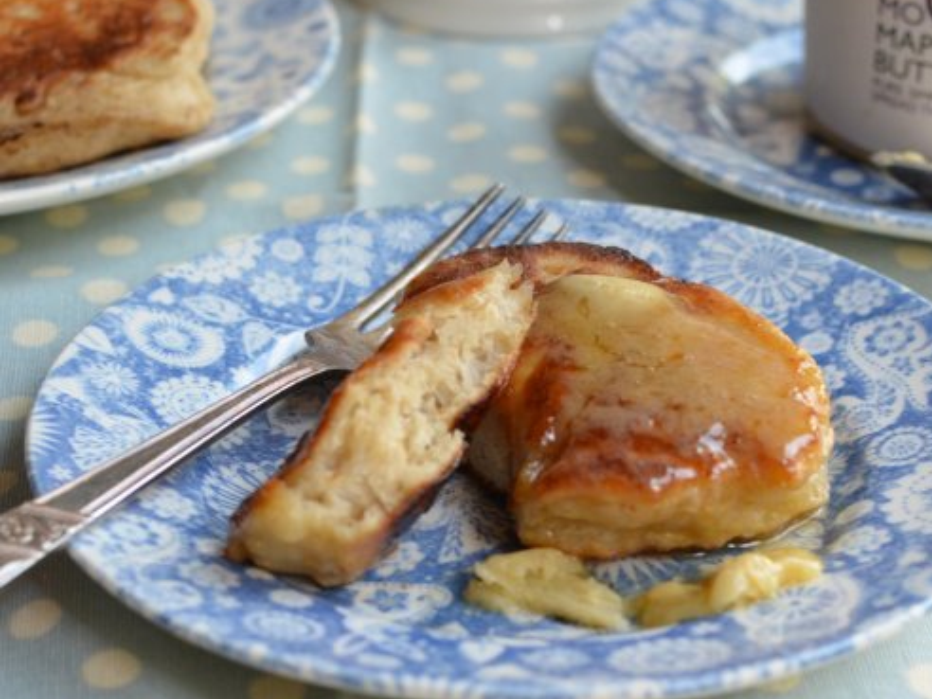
In real life, the fried pancake at (650,412) is about 78mm long.
Seen from the camera, the fried pancake at (650,412) lies at a depth of 448mm.
